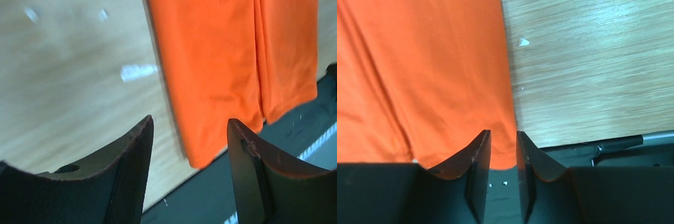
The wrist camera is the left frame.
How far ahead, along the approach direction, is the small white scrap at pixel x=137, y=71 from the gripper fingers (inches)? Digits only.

3

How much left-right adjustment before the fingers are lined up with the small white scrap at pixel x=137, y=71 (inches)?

2 left

